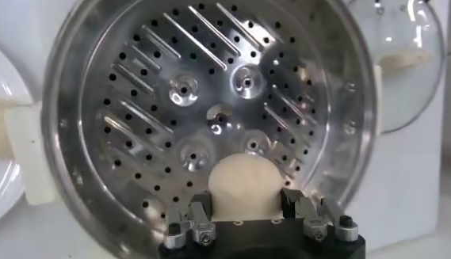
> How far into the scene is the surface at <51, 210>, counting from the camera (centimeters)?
40.5 centimeters
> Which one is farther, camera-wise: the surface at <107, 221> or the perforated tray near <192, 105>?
the perforated tray near <192, 105>
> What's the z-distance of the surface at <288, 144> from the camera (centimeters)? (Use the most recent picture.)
32.0 centimeters
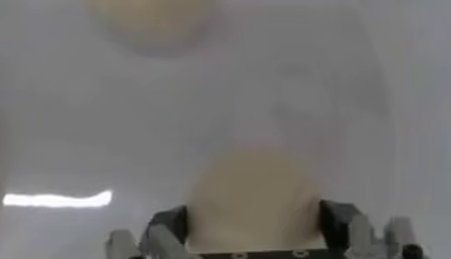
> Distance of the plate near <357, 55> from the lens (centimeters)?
24.4 centimeters
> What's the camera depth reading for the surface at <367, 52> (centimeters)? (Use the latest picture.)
24.3 centimeters
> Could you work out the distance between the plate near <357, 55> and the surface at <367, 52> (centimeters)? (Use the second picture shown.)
0.6 centimeters
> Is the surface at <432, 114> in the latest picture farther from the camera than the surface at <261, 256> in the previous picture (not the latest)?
yes
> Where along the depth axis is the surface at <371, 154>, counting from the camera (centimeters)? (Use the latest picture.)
25.1 centimeters
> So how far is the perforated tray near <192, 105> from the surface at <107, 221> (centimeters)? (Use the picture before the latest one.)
13.9 centimeters
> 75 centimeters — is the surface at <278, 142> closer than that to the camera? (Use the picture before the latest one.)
yes
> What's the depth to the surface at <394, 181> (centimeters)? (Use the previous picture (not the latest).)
55.7 centimeters
